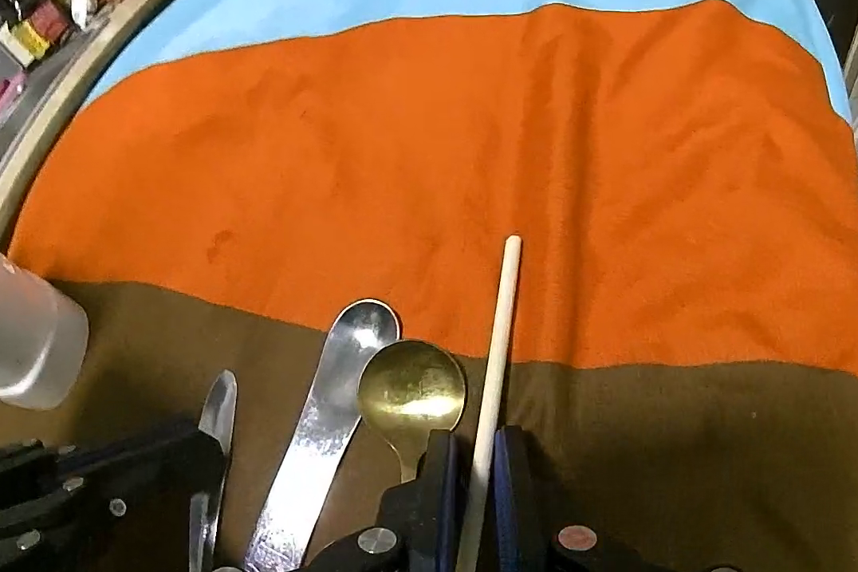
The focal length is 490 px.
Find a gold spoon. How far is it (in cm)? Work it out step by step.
Location: (411, 392)
Edge pixels: (373, 428), (462, 373)
Size in pixels = sqrt((462 - 373)**2 + (428 - 373)**2) = 105 px
Real size ~ 2.9 cm
Depth = focal length * real size / size in pixels = 490 * 2.9 / 105 = 13.5 cm
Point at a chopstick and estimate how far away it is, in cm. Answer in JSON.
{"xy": [469, 543], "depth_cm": 11.0}
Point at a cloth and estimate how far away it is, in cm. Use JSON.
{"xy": [411, 82], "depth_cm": 18.5}
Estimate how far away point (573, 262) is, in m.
0.140
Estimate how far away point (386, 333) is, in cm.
14.2
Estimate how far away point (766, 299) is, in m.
0.123
